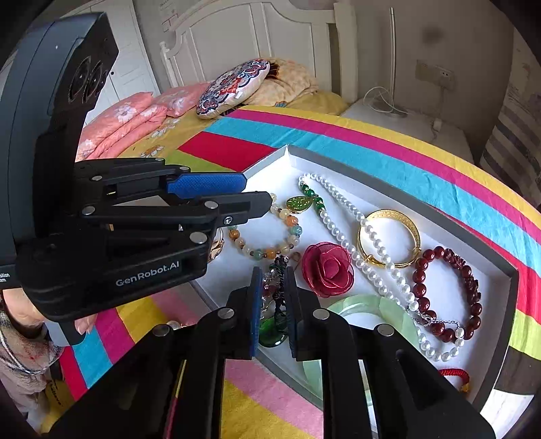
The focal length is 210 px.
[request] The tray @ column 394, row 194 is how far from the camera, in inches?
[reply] I'd say 6.5 in.
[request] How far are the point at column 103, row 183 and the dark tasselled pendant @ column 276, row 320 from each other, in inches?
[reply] Roughly 5.5 in.
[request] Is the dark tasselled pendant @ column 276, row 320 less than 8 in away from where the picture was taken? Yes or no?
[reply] yes
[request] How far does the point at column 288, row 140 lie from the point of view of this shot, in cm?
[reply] It's about 29.1 cm away.
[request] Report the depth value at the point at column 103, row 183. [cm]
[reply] Approximately 9.2 cm.
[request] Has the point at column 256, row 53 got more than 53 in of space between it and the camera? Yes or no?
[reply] no
